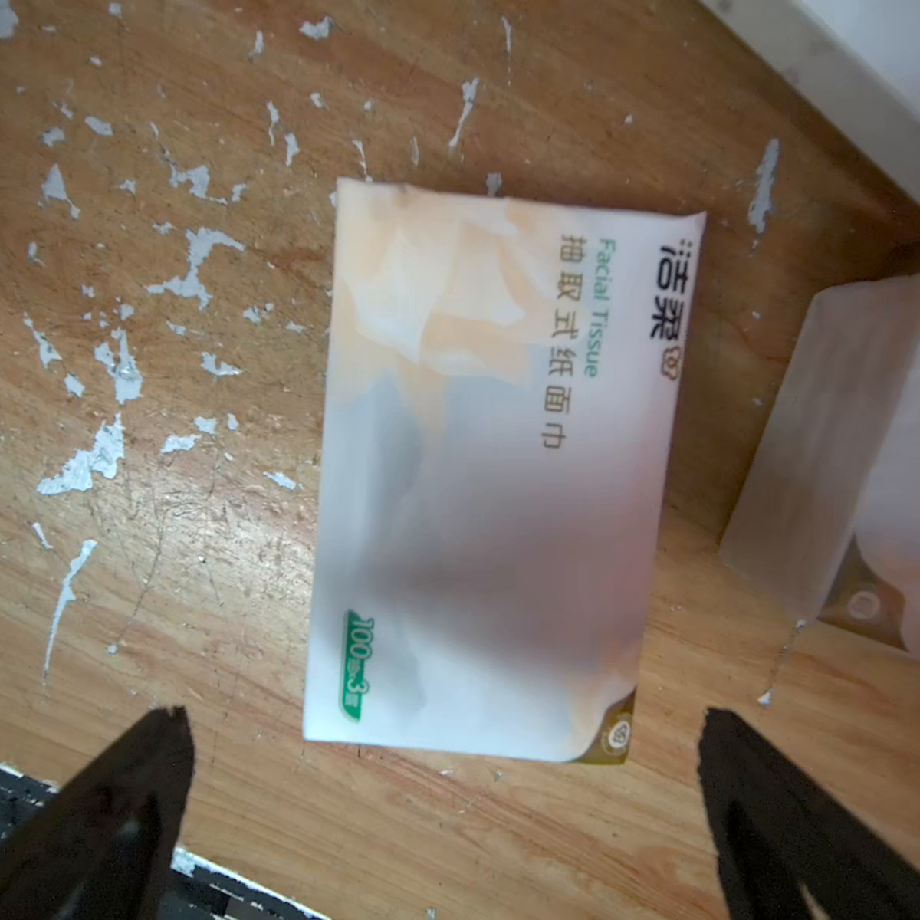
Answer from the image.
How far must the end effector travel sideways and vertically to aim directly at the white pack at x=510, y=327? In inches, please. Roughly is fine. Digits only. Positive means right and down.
(1, -2)
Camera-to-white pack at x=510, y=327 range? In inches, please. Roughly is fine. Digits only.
5
